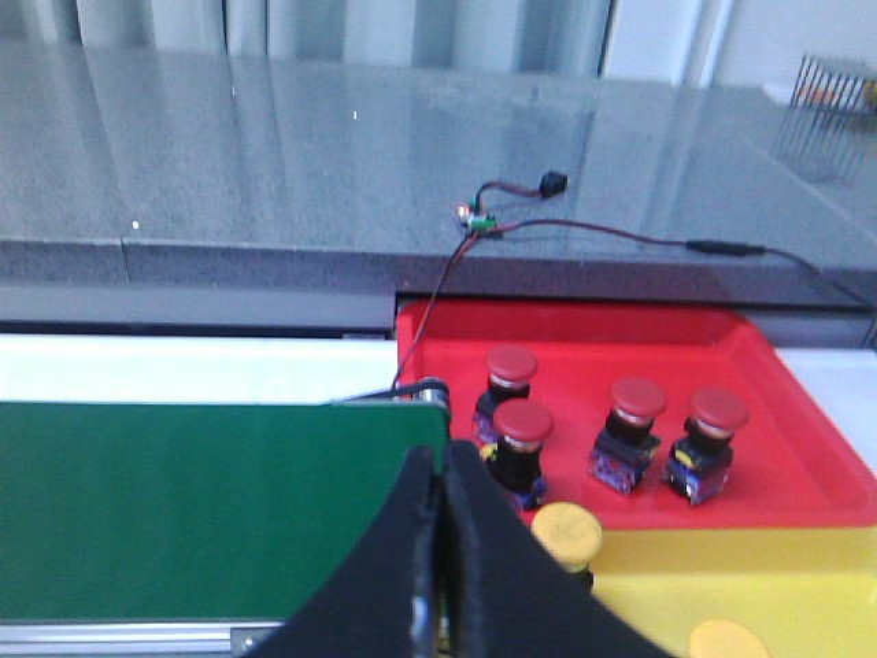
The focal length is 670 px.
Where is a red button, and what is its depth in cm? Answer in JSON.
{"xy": [525, 421], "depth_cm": 42.1}
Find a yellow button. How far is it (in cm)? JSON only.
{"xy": [567, 528], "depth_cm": 35.6}
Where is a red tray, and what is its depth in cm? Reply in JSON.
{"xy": [799, 476], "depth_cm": 49.9}
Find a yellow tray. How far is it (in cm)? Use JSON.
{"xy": [799, 588], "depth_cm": 42.2}
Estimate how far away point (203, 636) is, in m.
0.312
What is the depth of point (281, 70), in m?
1.024
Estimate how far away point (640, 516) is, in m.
0.423
